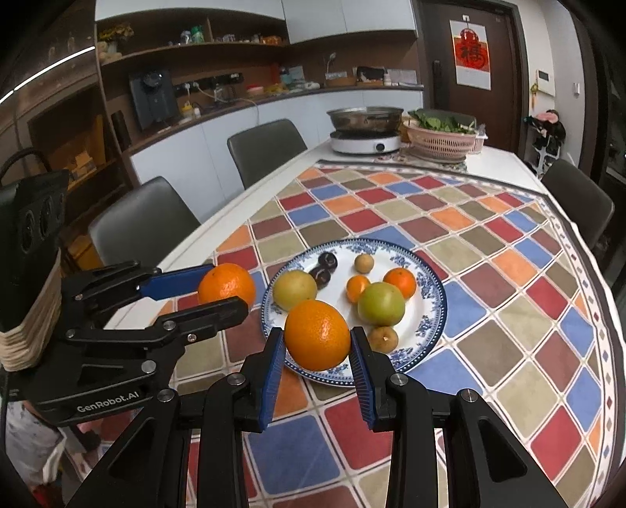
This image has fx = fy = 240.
Would the smaller orange at pixel [398, 277] have to shift right in the image to move horizontally toward the yellow-green fruit at pixel [294, 286]?
No
To avoid crossing, the arm entering from the image's right edge should take which object, the yellow-green fruit at pixel [294, 286] or the smaller orange at pixel [398, 277]?
The smaller orange
In a depth visualization where nearer surfaces are drawn brighter, which would appear brighter, the yellow-green fruit at pixel [294, 286] or the small orange at pixel [316, 330]?
The small orange
